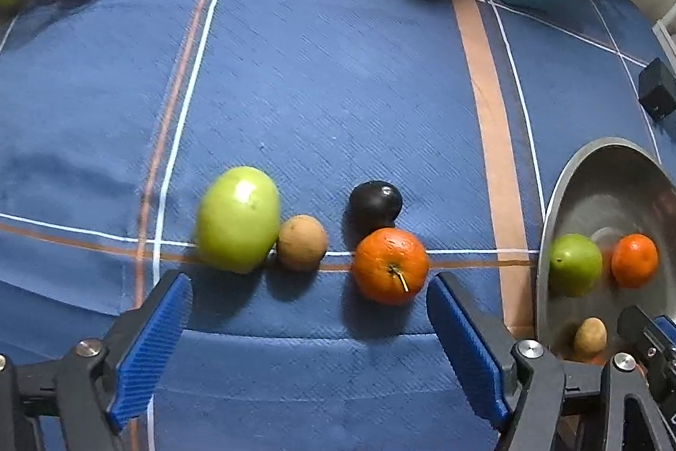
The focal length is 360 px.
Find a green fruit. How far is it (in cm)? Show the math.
Pixel: (238, 211)
Edge pixels: (225, 270), (251, 167)
Size in pixels = sqrt((251 - 225)^2 + (270 - 167)^2) = 106 px
Actual size ≈ 4.9 cm
Depth = focal length * actual size / size in pixels = 360 * 4.9 / 106 = 16.6 cm
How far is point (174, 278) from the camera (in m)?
0.104
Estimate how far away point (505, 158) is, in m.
0.214
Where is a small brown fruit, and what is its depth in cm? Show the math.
Pixel: (304, 240)
Edge pixels: (302, 214), (302, 270)
Size in pixels = 270 - 214 = 56 px
Actual size ≈ 2.7 cm
Depth = focal length * actual size / size in pixels = 360 * 2.7 / 56 = 17.4 cm
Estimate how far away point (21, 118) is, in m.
0.197
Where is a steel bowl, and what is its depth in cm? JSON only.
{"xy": [612, 192], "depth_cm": 21.0}
